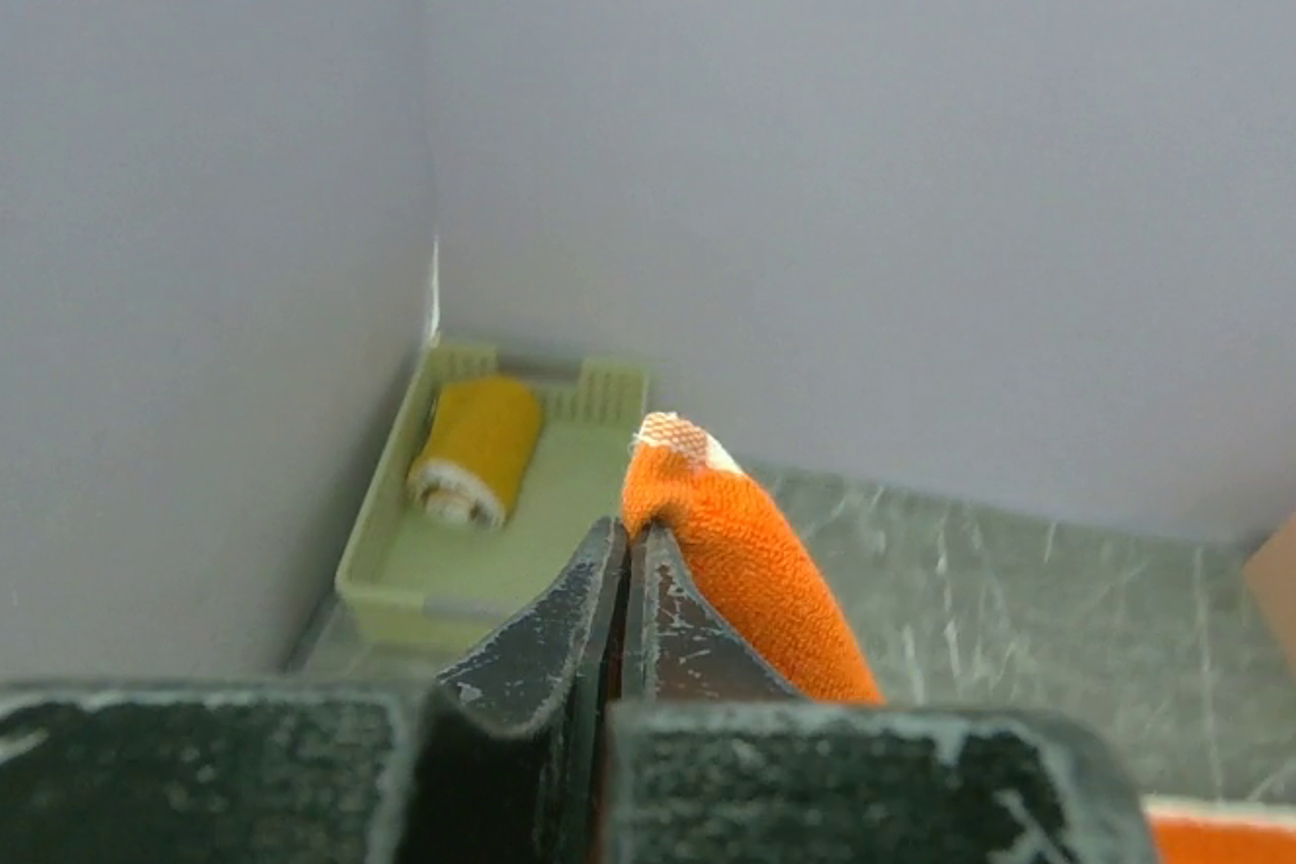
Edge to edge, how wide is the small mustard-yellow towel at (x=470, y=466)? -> roughly 8.8 cm
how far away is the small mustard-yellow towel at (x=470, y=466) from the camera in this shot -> I'd estimate 70.7 cm.
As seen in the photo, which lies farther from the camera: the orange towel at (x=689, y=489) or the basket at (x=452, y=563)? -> The basket is further.
